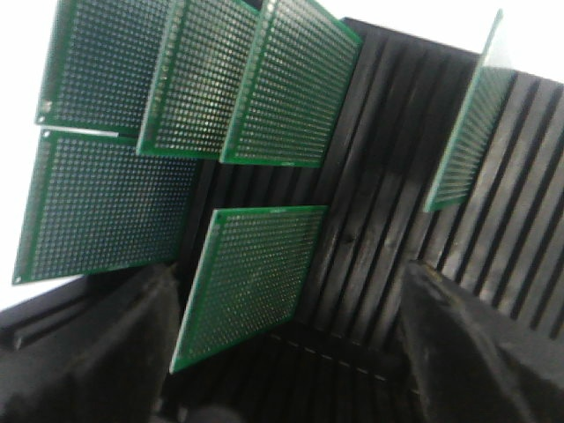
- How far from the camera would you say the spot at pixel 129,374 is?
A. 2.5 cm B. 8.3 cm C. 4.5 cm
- B.
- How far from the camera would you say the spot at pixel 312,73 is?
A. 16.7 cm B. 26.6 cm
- A.
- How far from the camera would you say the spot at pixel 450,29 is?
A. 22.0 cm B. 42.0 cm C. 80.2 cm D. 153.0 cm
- A.
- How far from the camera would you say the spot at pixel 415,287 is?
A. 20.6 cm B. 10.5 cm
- B.
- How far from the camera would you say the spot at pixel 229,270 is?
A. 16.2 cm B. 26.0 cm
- A.
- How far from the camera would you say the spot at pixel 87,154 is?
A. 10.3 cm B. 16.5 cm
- B.
